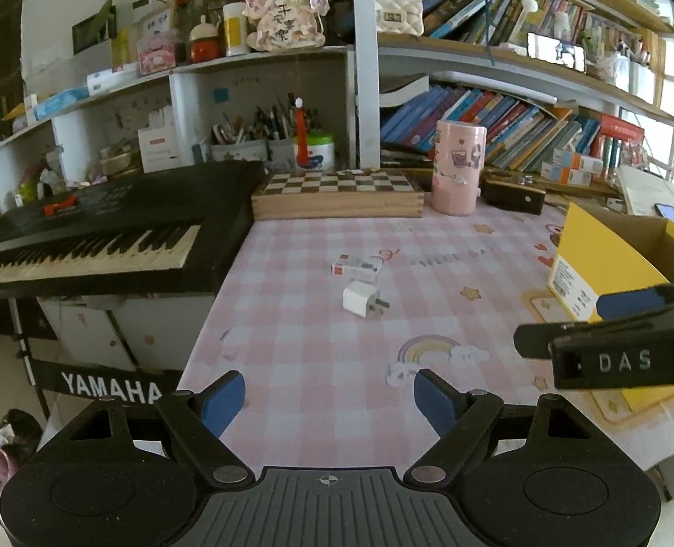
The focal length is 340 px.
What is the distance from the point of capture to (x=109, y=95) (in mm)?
647

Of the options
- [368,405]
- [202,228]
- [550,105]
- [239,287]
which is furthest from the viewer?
[550,105]

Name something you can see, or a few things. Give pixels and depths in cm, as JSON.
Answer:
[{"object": "wooden chessboard box", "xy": [336, 195], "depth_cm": 54.1}, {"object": "black Yamaha keyboard", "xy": [94, 235], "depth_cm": 51.7}, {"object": "white plug adapter", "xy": [361, 299], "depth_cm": 33.4}, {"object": "pink checked tablecloth", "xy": [420, 299], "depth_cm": 36.7}, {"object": "dark case", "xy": [513, 197], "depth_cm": 58.9}, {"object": "open yellow cardboard box", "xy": [601, 267], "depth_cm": 27.4}]

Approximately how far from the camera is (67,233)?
20.68 inches

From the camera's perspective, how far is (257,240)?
0.500m

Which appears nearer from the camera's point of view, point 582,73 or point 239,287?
point 239,287

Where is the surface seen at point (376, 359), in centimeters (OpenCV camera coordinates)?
(3.5, 7.6, 29.3)

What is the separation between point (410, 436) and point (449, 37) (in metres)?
0.781

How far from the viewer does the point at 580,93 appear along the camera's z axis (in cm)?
70.8

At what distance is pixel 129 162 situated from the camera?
76.8 cm

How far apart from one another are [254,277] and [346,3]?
1.910 ft

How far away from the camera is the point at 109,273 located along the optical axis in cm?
42.8

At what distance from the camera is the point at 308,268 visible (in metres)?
0.427

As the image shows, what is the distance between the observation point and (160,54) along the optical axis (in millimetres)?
570

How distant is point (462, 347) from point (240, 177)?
49.4 centimetres

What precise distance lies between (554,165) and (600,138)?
210mm

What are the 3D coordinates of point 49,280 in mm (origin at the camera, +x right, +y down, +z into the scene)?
(-501, 2, 432)

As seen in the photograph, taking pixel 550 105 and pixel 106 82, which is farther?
pixel 550 105
